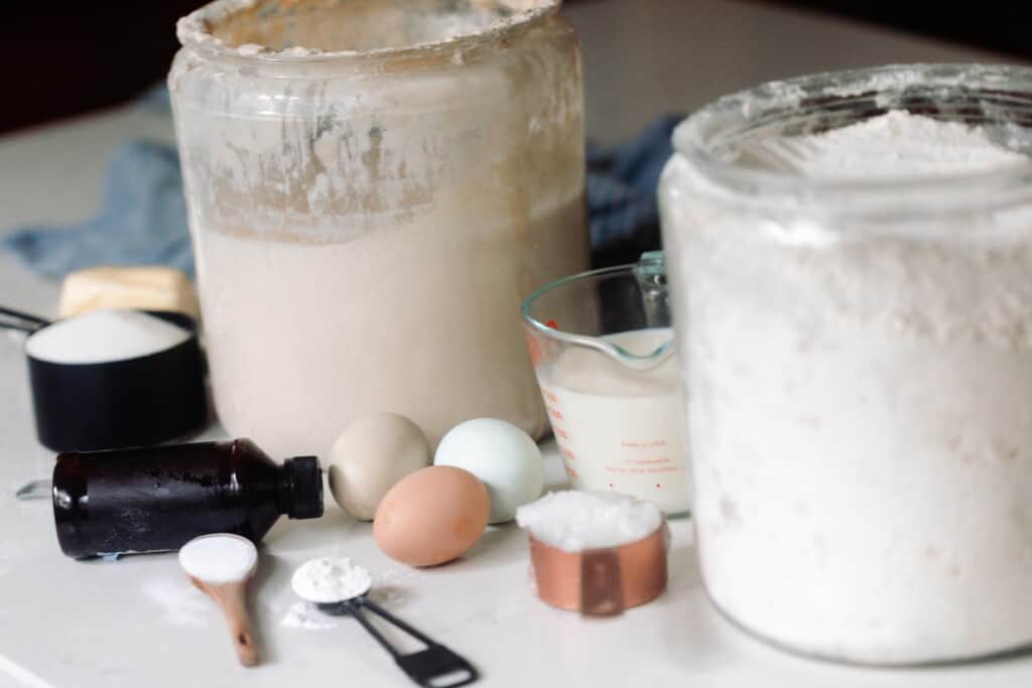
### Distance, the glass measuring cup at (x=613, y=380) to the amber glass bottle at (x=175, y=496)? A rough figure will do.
about 221 mm

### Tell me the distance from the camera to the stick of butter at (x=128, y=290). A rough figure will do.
about 1382 mm

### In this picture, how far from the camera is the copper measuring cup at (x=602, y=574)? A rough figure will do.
about 1031 mm

